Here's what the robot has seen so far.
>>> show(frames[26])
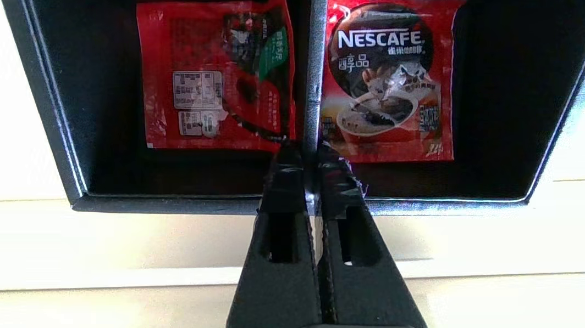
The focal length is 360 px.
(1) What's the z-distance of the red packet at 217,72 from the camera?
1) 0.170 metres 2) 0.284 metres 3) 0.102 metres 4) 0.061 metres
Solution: 1) 0.170 metres
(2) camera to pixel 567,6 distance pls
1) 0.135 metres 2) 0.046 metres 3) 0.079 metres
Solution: 1) 0.135 metres
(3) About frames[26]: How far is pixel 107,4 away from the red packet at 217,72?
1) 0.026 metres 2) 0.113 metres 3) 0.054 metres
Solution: 3) 0.054 metres
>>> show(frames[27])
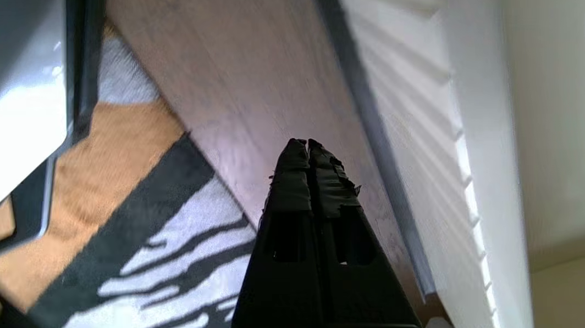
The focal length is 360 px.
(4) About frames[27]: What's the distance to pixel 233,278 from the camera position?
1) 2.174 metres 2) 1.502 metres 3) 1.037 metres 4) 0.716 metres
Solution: 4) 0.716 metres
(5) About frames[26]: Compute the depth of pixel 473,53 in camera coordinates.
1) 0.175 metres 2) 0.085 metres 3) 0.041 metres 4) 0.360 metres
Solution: 1) 0.175 metres
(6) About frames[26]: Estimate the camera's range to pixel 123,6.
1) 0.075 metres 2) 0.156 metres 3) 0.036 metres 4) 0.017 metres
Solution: 2) 0.156 metres
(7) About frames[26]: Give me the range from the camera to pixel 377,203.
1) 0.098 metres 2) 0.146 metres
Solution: 2) 0.146 metres
